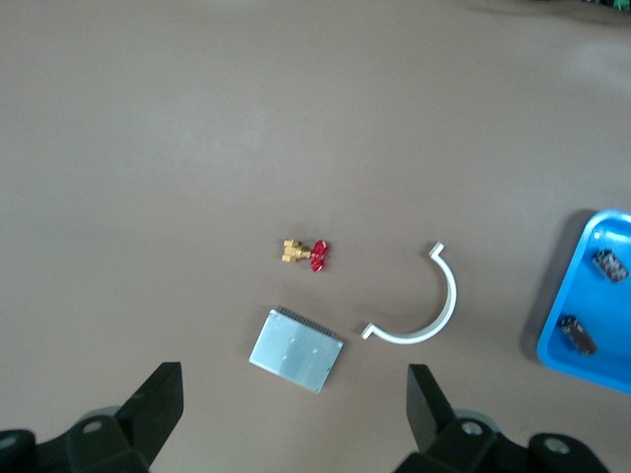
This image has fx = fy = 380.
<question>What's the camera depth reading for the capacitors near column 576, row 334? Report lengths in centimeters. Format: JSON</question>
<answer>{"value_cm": 59.2}</answer>
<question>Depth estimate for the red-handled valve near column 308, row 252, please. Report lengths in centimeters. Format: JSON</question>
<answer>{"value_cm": 62.4}</answer>
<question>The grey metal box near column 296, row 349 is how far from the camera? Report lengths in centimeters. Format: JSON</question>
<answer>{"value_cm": 62.8}</answer>
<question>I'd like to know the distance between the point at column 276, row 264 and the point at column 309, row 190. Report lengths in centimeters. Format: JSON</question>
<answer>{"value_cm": 13.7}</answer>
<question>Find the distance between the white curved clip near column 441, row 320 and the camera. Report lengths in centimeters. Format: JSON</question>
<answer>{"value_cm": 61.7}</answer>
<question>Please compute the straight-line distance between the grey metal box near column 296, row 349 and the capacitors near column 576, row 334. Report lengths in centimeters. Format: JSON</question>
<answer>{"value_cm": 44.2}</answer>
